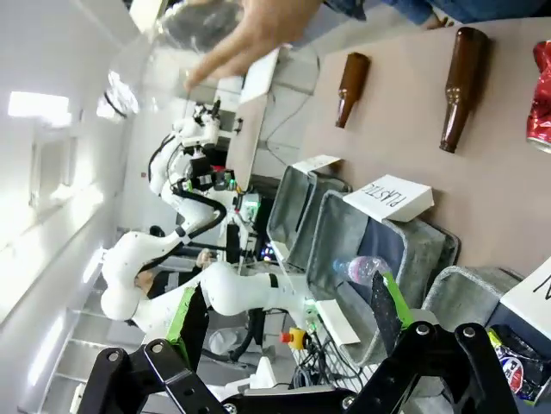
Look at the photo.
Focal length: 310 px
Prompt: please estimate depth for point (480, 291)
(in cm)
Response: Approx. 30.5 centimetres.

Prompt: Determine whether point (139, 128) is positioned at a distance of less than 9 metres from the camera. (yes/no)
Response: Yes.

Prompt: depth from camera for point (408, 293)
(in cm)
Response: Approx. 36.6 centimetres.

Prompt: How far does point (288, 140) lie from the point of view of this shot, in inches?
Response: Approx. 90.3 inches.

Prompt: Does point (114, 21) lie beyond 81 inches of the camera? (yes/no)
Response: Yes.

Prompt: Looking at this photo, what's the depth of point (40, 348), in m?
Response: Approx. 2.029 metres.

